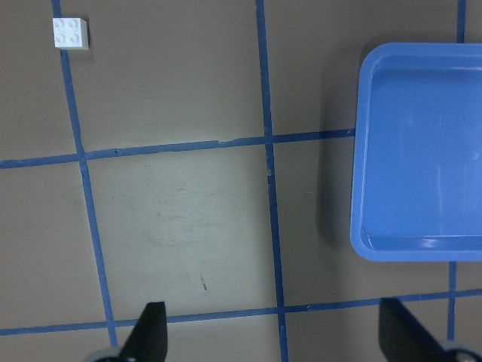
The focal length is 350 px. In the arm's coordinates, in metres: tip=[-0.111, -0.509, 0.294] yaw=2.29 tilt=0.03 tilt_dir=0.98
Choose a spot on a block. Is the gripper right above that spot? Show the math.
Block: at (69, 29)
Going straight down, the gripper lands at: (252, 193)
Offset right in the image ≈ -0.207 m
Offset up in the image ≈ 0.201 m
Image right, in the arm's axes = (cos(yaw), sin(yaw)) = (cos(2.29), sin(2.29)) = (-0.659, 0.752)
Image up, in the arm's axes = (-sin(yaw), cos(yaw)) = (-0.752, -0.659)
Move = offset right × image right + offset up × image up = -0.207 × (-0.659, 0.752) + 0.201 × (-0.752, -0.659) = (-0.015, -0.288) m
New position = tip + move = (-0.111, -0.509) + (-0.015, -0.288) = (-0.126, -0.797) m
Distance to move = √((-0.015)² + (-0.288)²) = 0.288 m
Lined up (within 0.02 m)? 0.288 ≥ 0.02, so no
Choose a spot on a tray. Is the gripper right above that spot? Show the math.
Tray: at (417, 194)
Going straight down, the gripper lands at: (252, 193)
Offset right in the image ≈ 0.217 m
Offset up in the image ≈ -0.006 m
Image right, in the arm's axes = (cos(yaw), sin(yaw)) = (cos(2.29), sin(2.29)) = (-0.659, 0.752)
Image up, in the arm's axes = (-sin(yaw), cos(yaw)) = (-0.752, -0.659)
Move = offset right × image right + offset up × image up = 0.217 × (-0.659, 0.752) + (-0.006) × (-0.752, -0.659) = (-0.138, 0.167) m
New position = tip + move = (-0.111, -0.509) + (-0.138, 0.167) = (-0.249, -0.342) m
Distance to move = √((-0.138)² + 0.167²) = 0.217 m
Lined up (within 0.02 m)? 0.217 ≥ 0.02, so no
